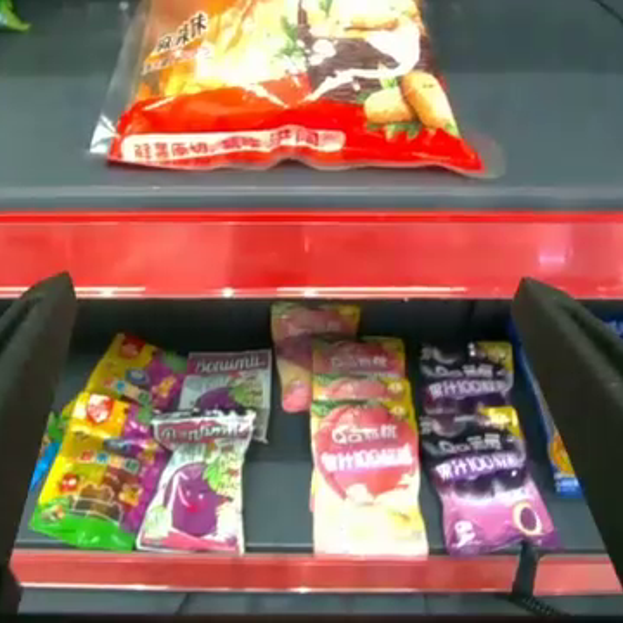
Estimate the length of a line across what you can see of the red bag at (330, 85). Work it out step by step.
True size ≈ 15.2 cm
Edge pixels: (126, 80), (445, 88)
Apparent size = √((445 - 126)² + (88 - 80)²) = 319 px
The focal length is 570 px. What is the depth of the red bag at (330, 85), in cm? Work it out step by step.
Distance = focal length · true size / apparent size = 570 · 15.2 / 319 = 27.2 cm
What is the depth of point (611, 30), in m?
0.399
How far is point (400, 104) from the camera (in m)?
0.258
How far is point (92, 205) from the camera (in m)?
0.257
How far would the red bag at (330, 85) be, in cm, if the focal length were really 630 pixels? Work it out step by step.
Distance = focal length · true size / apparent size = 630 · 15.2 / 319 = 30.0 cm
